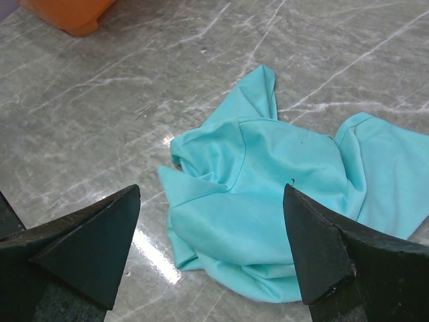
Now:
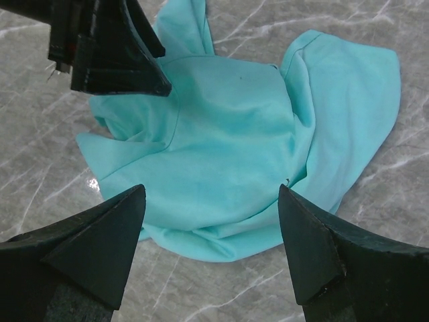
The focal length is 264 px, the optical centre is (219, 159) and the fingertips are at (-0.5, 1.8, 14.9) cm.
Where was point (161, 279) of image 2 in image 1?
[202, 311]
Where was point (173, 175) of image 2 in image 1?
[236, 213]
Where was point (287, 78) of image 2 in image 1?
[341, 148]
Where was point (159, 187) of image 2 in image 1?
[223, 221]
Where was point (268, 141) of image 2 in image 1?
[322, 199]
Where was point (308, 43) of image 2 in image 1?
[360, 123]
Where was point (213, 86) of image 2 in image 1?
[277, 145]
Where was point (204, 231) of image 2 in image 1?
[253, 269]
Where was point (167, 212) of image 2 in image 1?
[226, 244]
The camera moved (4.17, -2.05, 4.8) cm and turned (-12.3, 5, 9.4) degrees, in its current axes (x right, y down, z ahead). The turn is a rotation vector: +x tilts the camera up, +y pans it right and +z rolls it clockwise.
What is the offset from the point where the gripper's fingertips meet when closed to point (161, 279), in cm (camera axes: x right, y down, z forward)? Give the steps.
Match in image 1: (202, 311)
Lens distortion: small
Corrected for the turn = (202, 311) rotated by (12.3, -5, -9.4) degrees = (200, 246)
Disparity in x = 200 - 161 = 39 px
Pixels from centre = 200 - 219 = -19 px
Depth = (focal length * move right - pixels from centre * move ahead) / disparity = (264 * 4.17 - (-19) * 4.8) / 39 = (1100.88 - (-91.2)) / 39 = 1192.08 / 39 = 30.6 cm
Right of the camera = (x - centre x) * depth / focal length = (161 - 219) * 30.6 / 264 = -6.7 cm
Down from the camera = (y - centre y) * depth / focal length = (279 - 159) * 30.6 / 264 = 13.9 cm
From the fingertips = (right, down, depth) - fingertips = (-6.7, 13.9, 30.6) - (-0.5, 1.8, 14.9) = (-6.2, 12.1, 15.7) cm
Between the fingers? no
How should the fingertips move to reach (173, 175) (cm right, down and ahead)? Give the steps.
Match in image 1: (236, 213)
Lens distortion: small
Corrected for the turn = (236, 213) rotated by (12.3, -5, -9.4) degrees = (217, 154)
Disparity in x = 217 - 173 = 44 px
Pixels from centre = 217 - 219 = -2 px
Depth = (focal length * move right - pixels from centre * move ahead) / disparity = (264 * 4.17 - (-2) * 4.8) / 44 = (1100.88 - (-9.6)) / 44 = 1110.48 / 44 = 25.2 cm
Right of the camera = (x - centre x) * depth / focal length = (173 - 219) * 25.2 / 264 = -4.4 cm
Down from the camera = (y - centre y) * depth / focal length = (175 - 159) * 25.2 / 264 = 1.5 cm
From the fingertips = (right, down, depth) - fingertips = (-4.4, 1.5, 25.2) - (-0.5, 1.8, 14.9) = (-3.9, -0.3, 10.3) cm
Between the fingers? no
